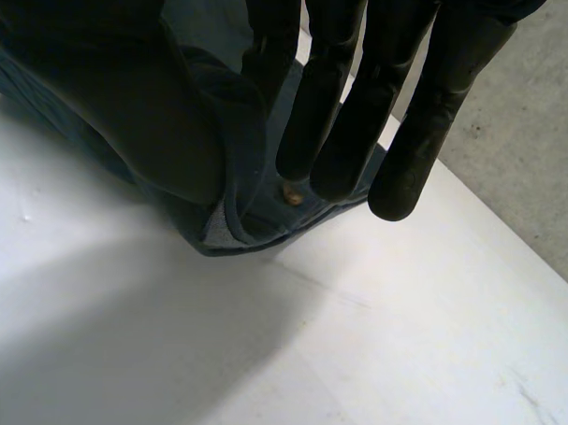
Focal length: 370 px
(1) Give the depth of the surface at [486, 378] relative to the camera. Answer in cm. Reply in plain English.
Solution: In camera coordinates, the surface at [486, 378] has a depth of 26.3 centimeters.
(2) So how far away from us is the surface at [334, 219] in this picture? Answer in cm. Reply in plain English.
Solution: The camera is separated from the surface at [334, 219] by 29.4 centimeters.
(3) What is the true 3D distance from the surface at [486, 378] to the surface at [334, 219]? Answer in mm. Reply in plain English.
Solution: The distance of the surface at [486, 378] from the surface at [334, 219] is about 157 millimeters.
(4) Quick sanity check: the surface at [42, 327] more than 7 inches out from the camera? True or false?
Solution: False.
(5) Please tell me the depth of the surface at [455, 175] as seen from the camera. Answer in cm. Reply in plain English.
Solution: The distance from the camera to the surface at [455, 175] is 63.3 centimeters.
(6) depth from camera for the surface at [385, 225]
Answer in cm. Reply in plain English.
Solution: The distance between the lens and the surface at [385, 225] is 33.6 centimeters.
